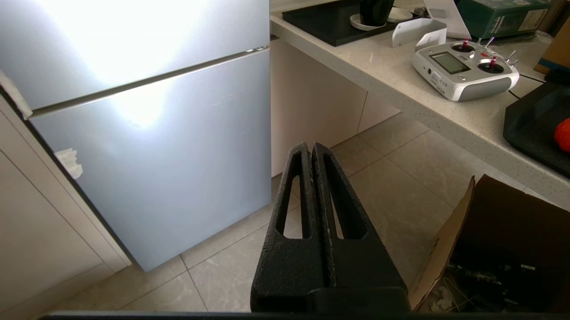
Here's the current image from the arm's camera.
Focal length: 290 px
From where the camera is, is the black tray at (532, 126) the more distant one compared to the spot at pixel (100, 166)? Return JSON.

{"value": false}

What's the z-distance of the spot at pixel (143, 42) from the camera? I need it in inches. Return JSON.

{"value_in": 25.6}

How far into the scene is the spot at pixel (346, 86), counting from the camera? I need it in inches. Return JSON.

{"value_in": 52.6}

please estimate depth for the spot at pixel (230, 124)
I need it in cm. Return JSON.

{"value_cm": 94.0}

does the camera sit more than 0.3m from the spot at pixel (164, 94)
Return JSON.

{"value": true}

